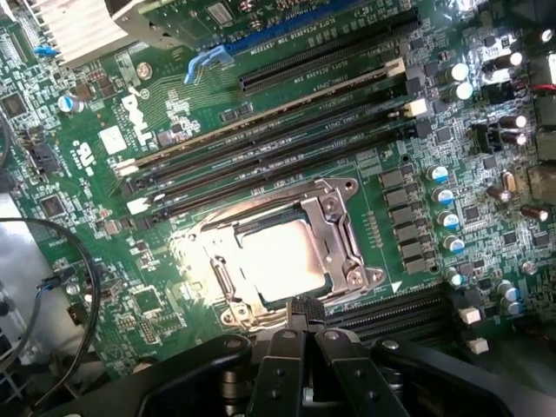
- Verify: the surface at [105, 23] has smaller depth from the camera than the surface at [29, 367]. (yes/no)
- Yes
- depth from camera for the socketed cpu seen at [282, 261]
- Around 19.4 cm
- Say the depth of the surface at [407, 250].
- Around 18.8 cm
